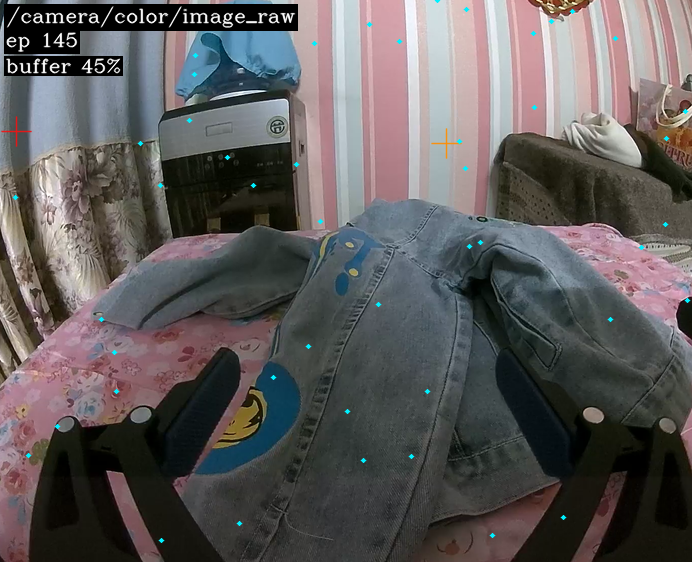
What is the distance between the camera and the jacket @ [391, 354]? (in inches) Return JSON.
{"value_in": 8.7}

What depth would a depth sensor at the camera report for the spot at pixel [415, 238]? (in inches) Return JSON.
{"value_in": 16.3}

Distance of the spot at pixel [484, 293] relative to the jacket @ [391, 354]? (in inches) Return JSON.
{"value_in": 5.0}

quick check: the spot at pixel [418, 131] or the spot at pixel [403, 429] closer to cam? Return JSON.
{"value": "spot at pixel [403, 429]"}

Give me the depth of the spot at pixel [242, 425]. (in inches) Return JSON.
{"value_in": 6.9}

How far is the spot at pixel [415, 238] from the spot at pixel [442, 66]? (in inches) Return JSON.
{"value_in": 30.0}

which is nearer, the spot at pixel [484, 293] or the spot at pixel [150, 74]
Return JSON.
{"value": "spot at pixel [484, 293]"}

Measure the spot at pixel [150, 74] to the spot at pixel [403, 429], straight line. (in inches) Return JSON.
{"value_in": 45.6}

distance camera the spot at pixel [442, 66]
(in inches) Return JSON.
{"value_in": 31.3}

